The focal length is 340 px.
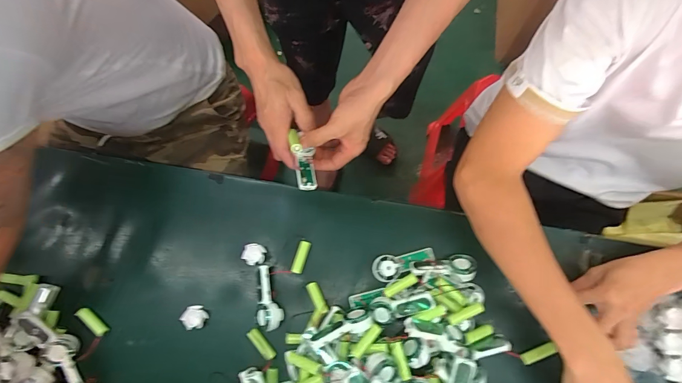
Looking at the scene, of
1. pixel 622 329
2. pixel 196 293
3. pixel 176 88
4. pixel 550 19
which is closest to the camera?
pixel 550 19

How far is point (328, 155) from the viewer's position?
561 mm

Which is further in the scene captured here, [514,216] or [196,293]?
[196,293]

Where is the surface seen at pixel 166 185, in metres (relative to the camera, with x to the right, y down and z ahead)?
(-0.300, -0.010, 0.590)

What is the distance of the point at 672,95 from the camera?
0.415 metres

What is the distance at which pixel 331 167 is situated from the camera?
528mm

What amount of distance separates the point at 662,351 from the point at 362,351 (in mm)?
438

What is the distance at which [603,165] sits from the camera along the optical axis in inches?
24.30

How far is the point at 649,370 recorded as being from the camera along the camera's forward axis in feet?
1.631

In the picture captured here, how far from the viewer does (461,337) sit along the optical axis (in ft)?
1.525

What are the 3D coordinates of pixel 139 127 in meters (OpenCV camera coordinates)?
(-0.419, -0.133, 0.712)

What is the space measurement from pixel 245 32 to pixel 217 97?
320 millimetres

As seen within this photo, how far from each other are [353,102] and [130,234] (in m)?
0.413

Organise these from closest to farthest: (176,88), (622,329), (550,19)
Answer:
(550,19)
(622,329)
(176,88)

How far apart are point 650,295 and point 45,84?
0.809 meters

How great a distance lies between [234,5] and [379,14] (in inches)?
12.17

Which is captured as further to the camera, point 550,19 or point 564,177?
point 564,177

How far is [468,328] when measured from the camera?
48.9cm

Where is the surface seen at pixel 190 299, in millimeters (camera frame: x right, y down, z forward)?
(-230, 165, 524)

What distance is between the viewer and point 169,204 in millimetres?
579

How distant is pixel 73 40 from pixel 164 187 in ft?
0.793

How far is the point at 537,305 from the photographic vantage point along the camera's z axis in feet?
1.361
